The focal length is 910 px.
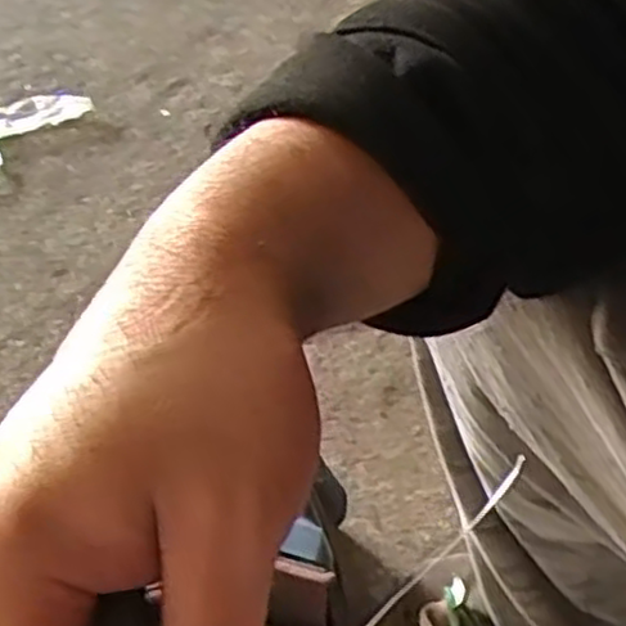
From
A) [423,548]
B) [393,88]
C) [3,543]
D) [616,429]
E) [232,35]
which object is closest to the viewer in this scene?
[3,543]

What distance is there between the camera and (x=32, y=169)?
1324mm

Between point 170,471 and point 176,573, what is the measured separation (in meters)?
0.024

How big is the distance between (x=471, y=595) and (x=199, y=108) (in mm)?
856

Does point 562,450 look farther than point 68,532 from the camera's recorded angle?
Yes

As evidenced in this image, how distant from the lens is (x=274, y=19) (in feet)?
4.943

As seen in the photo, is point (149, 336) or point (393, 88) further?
point (393, 88)

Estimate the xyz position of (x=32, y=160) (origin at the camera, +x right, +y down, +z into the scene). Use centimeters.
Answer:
(-41.6, -22.7, 133.8)

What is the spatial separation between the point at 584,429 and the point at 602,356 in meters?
0.050

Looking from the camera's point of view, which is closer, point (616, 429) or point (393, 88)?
point (393, 88)

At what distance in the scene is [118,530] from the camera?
20.4cm

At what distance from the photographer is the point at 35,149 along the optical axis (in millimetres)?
1354

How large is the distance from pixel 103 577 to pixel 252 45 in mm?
1322

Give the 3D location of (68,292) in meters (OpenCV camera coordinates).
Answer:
(-0.311, -0.026, 1.146)

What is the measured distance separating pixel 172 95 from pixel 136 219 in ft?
0.965

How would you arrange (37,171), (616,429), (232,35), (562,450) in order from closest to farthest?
(616,429)
(562,450)
(37,171)
(232,35)

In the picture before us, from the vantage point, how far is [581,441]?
0.413 meters

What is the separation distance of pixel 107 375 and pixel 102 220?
3.465ft

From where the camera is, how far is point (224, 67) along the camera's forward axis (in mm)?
1431

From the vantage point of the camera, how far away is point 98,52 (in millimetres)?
1559

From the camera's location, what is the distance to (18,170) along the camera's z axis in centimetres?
132.2

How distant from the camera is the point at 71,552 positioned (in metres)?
0.202

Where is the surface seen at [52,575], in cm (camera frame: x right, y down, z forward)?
(-5.9, 5.9, 20.2)
